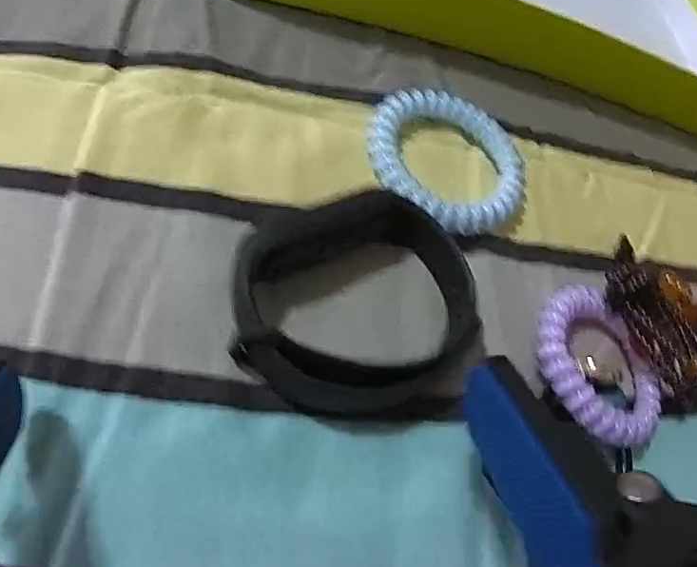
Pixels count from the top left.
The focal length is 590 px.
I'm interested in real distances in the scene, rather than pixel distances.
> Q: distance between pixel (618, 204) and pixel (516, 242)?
58mm
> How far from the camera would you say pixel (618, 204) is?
206mm
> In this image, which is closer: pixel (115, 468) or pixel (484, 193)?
pixel (115, 468)
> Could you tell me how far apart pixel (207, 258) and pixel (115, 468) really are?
58mm
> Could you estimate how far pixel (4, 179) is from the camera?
137mm
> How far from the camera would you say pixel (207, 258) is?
147mm
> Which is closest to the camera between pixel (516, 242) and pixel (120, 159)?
pixel (120, 159)
